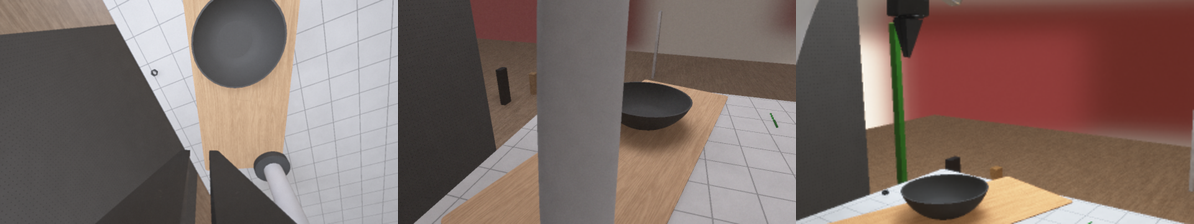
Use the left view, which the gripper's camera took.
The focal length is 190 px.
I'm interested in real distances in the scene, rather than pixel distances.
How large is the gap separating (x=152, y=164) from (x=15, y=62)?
630mm

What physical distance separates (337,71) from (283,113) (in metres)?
0.130

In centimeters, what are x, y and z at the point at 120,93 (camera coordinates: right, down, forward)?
(-35.8, -8.4, 85.2)

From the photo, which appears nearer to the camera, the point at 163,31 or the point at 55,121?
the point at 163,31

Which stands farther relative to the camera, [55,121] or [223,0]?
[55,121]

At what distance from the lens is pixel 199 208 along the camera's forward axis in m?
1.982

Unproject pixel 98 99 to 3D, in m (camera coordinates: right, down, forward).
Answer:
(-0.378, -0.048, 0.700)

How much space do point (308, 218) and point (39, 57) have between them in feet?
3.109

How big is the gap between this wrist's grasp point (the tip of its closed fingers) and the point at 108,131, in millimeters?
664

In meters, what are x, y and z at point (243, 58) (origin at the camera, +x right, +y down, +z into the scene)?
(0.087, -0.106, 0.366)

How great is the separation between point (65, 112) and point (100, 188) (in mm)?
253

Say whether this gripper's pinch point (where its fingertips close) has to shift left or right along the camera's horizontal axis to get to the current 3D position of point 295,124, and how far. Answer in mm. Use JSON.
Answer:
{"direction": "right", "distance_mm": 227}

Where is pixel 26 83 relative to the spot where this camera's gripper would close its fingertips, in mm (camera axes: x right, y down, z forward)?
(-437, -99, 345)

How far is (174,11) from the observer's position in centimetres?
33.8

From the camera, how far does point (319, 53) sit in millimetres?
364

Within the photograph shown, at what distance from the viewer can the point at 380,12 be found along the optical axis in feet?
1.079

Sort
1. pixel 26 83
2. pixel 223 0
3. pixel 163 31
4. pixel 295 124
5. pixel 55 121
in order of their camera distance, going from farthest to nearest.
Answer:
1. pixel 55 121
2. pixel 26 83
3. pixel 295 124
4. pixel 163 31
5. pixel 223 0

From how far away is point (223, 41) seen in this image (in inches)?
13.91

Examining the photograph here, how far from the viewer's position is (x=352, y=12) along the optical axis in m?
0.330

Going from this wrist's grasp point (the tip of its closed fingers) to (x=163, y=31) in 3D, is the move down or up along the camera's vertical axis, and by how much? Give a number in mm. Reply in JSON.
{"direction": "up", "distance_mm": 181}

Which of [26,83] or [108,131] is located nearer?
[26,83]

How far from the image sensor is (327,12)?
331 mm

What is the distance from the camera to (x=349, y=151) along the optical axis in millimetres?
470

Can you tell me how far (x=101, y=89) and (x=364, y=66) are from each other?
80.2cm

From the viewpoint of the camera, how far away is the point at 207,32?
13.32 inches

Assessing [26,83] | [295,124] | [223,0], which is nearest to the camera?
[223,0]

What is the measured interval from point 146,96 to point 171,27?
0.788m
